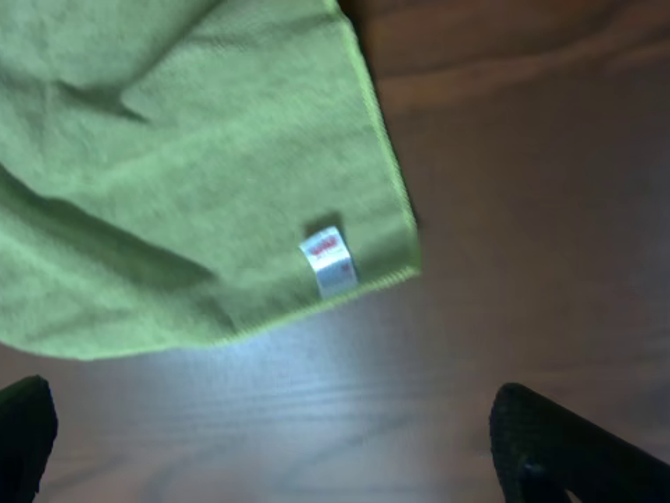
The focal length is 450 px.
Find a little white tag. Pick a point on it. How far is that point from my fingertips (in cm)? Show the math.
Where the fingertips would meet: pixel (267, 416), depth: about 9.5 cm
Little white tag: pixel (325, 252), depth: about 24.1 cm
Forward = object depth - fingertip depth = 24.1 - 9.5 = 14.6 cm
Right of the fingertips: about 3.1 cm
Down from the fingertips: about -3.3 cm
Total distance = sqrt(forward^2 + right^2 + down^2) = sqrt(14.6^2 + 3.1^2 + (-3.3)^2) = 15.3 cm
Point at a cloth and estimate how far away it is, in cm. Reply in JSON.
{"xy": [97, 152], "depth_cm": 23.3}
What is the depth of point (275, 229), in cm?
24.1
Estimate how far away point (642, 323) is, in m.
0.245
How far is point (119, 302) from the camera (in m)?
0.247
